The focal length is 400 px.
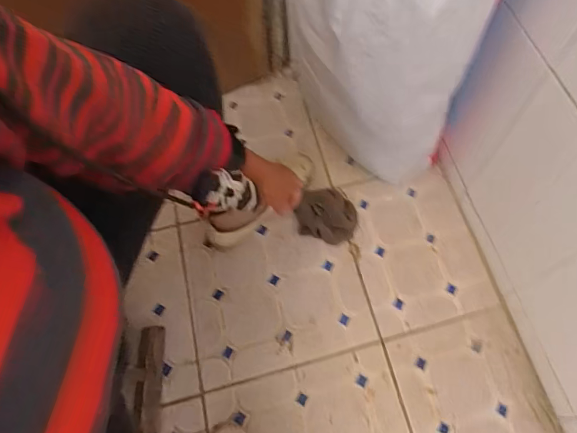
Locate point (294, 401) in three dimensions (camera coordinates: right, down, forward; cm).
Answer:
(1.2, 29.7, 64.7)

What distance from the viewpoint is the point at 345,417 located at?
630mm

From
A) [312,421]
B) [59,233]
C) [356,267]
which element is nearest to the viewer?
[59,233]

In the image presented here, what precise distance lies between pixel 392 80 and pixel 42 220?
0.448m

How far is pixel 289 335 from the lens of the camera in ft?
2.267

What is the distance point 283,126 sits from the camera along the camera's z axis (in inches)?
34.87

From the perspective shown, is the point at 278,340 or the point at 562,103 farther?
the point at 278,340

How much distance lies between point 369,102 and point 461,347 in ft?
1.421

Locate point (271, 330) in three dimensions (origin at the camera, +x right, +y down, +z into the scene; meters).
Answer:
(-0.028, 0.196, 0.697)

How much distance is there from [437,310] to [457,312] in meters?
0.034

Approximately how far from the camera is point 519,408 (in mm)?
613

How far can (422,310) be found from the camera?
68.9 cm

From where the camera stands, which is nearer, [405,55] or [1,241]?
[1,241]

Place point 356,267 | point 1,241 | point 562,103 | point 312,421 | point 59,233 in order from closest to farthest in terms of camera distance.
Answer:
1. point 1,241
2. point 59,233
3. point 562,103
4. point 312,421
5. point 356,267

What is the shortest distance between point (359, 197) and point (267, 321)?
0.298 m

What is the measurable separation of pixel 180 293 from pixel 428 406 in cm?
46.3

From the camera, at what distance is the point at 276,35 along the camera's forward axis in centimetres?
86.5

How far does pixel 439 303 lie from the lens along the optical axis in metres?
0.691

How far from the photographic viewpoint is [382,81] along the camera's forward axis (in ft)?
1.794

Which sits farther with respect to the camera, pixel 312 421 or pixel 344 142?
pixel 344 142

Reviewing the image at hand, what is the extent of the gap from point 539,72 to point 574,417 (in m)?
0.504

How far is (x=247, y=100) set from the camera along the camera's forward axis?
930mm

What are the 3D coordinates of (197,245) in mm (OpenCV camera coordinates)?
(-167, 54, 772)
